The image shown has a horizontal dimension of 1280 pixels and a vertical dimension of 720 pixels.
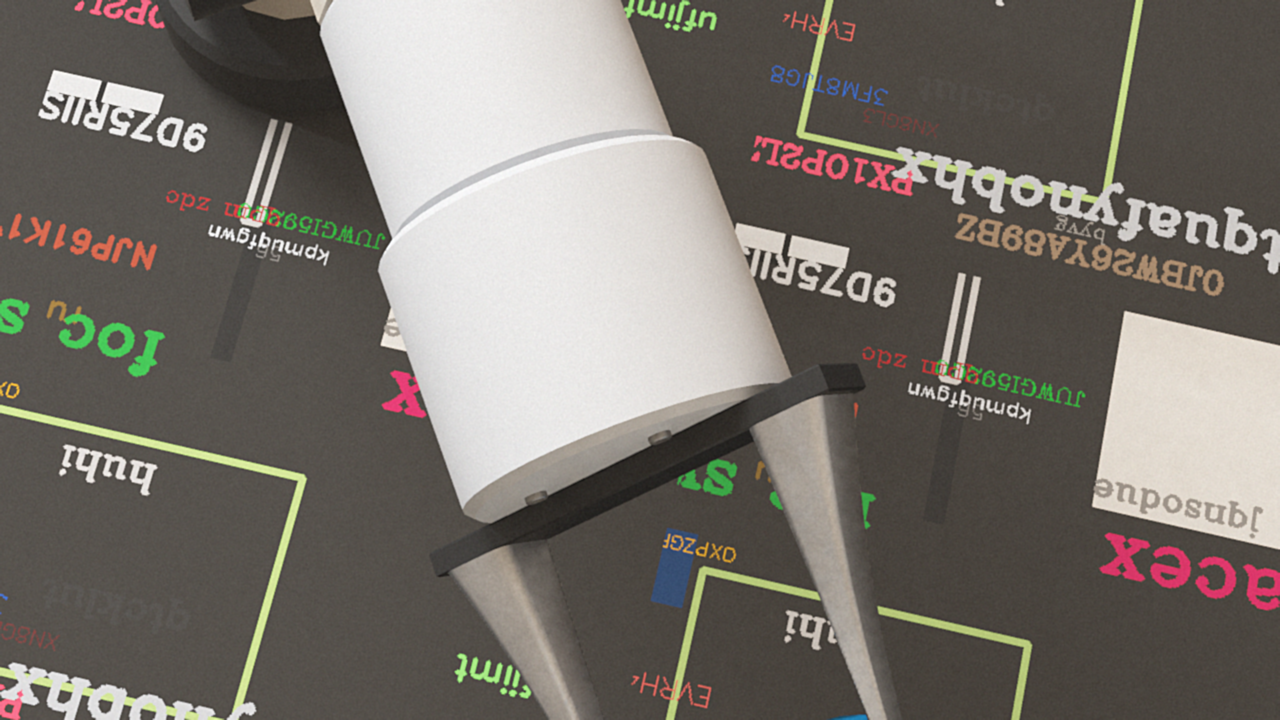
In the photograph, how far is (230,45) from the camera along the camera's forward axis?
0.837m

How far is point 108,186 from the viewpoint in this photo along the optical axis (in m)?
0.855

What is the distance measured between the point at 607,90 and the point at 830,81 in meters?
0.409

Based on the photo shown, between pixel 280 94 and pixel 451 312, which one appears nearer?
pixel 451 312

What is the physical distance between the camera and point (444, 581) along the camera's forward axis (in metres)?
0.812

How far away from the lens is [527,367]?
1.510 ft

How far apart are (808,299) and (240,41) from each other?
231mm

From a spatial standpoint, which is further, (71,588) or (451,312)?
(71,588)

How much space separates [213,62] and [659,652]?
271 millimetres

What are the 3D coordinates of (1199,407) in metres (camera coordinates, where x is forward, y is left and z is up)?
(0.844, -0.207, -0.018)

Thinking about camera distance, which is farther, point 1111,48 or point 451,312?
point 1111,48

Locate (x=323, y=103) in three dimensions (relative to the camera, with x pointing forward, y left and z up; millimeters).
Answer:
(860, 119, 97)

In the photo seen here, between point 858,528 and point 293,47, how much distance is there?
1.433 feet

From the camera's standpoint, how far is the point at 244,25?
84.0cm

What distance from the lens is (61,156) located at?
85.9 centimetres

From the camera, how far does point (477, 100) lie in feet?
1.558

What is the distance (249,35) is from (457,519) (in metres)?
0.194

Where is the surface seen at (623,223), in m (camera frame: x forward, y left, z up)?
(0.466, 0.003, 0.028)

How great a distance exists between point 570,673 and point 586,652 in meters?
0.309

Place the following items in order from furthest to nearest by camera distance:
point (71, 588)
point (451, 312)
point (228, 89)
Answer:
point (228, 89), point (71, 588), point (451, 312)

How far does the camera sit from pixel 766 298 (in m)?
0.851

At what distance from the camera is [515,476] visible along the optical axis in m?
0.463

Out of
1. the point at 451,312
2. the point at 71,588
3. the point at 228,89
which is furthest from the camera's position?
the point at 228,89
